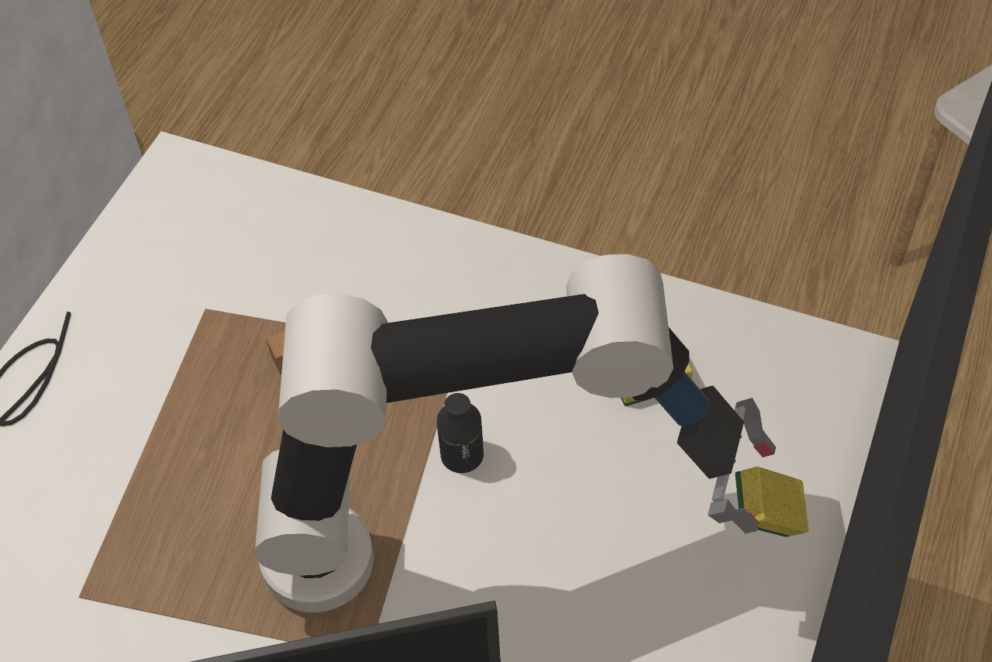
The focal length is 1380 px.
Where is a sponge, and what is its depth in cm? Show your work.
Location: (773, 501)
Endpoints: (767, 470), (775, 533)
Apparent size = sqrt((775 - 767)**2 + (533 - 470)**2) = 64 px
Actual size ~ 6.8 cm
Distance from the camera = focal length * actual size / apparent size = 1380 * 6.8 / 64 = 146.6 cm
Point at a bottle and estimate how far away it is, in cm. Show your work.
Location: (459, 434)
Endpoints: (438, 435), (481, 430)
Apparent size = sqrt((481 - 438)**2 + (435 - 430)**2) = 43 px
Actual size ~ 5.1 cm
Distance from the camera = focal length * actual size / apparent size = 1380 * 5.1 / 43 = 163.7 cm
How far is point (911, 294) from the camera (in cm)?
288.0
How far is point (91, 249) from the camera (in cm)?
187.7
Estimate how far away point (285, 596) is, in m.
1.529
